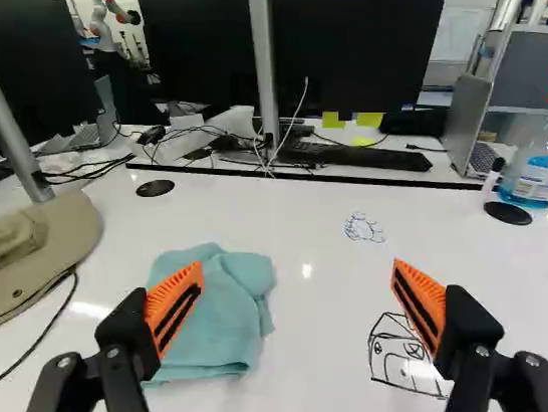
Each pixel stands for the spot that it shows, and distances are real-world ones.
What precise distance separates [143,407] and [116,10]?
15.051 ft

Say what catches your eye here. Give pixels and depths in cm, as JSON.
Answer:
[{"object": "white counter", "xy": [305, 211], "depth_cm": 52.5}, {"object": "tan cap", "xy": [59, 245], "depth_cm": 43.3}, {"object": "green towel", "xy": [227, 299], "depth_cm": 29.8}, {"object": "spray bottle", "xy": [541, 171], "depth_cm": 44.3}]

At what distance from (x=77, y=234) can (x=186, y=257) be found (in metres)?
0.236

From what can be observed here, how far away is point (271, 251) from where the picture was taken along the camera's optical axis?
1.389 ft

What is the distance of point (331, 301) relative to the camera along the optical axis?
330 mm

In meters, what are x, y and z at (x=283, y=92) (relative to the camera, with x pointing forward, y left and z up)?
(0.585, -0.025, 0.269)

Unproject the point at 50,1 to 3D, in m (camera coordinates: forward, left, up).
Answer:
(0.575, 0.506, 0.464)

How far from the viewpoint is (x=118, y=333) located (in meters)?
0.111

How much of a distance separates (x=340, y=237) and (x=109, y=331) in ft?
1.279

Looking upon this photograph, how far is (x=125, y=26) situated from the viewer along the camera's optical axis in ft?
14.173

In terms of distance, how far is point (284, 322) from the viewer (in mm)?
310

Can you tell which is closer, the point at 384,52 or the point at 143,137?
the point at 384,52

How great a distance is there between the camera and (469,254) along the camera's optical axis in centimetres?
38.6

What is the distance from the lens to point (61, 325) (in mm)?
329

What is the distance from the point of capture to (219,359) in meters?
0.250

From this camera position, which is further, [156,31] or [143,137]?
[143,137]

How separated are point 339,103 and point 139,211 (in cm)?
53.4

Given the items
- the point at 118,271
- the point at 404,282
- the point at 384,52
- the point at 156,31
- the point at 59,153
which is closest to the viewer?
the point at 404,282
